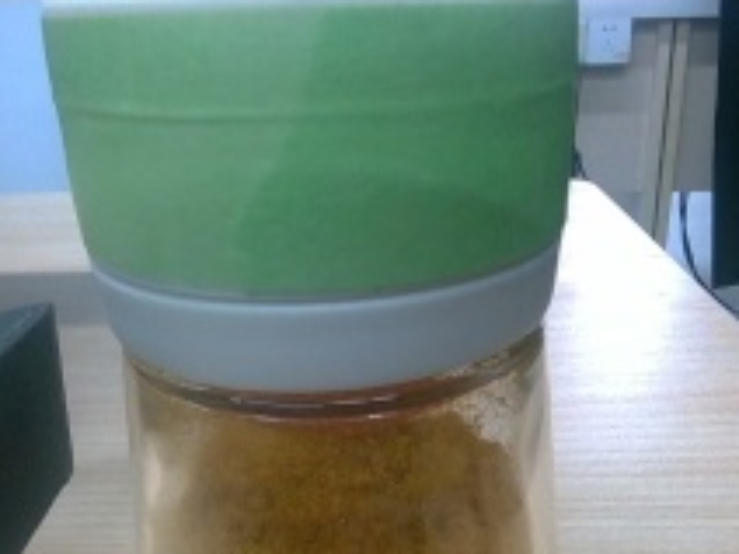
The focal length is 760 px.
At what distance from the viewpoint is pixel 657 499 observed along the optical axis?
0.747 feet

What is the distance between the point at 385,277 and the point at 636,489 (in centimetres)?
19.1

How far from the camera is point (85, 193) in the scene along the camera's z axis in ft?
0.262

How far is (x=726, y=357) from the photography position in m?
0.312

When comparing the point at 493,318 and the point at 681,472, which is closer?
the point at 493,318

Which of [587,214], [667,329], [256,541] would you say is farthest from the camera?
[587,214]

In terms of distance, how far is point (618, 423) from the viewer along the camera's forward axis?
0.883 feet

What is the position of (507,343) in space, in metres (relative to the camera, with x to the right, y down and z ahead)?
(0.015, 0.007, 0.084)

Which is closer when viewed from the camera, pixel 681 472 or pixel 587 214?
pixel 681 472

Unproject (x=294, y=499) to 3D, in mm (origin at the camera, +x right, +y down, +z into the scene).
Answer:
(-8, 25, 84)

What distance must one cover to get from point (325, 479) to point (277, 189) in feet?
0.109

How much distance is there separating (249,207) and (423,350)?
0.075 feet

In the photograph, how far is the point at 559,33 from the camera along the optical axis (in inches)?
3.00

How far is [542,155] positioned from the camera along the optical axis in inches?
3.07

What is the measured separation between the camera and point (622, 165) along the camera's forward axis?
1604mm

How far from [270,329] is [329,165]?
0.69 inches

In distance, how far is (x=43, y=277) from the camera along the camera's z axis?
446 mm

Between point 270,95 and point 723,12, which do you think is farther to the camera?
point 723,12

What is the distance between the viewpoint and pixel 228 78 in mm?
65

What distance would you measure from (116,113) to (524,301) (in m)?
0.046

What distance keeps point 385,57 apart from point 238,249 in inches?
0.86

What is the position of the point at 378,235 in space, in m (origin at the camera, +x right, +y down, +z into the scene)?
(0.001, -0.004, 0.070)

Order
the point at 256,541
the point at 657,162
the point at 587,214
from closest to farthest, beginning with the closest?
the point at 256,541 → the point at 587,214 → the point at 657,162
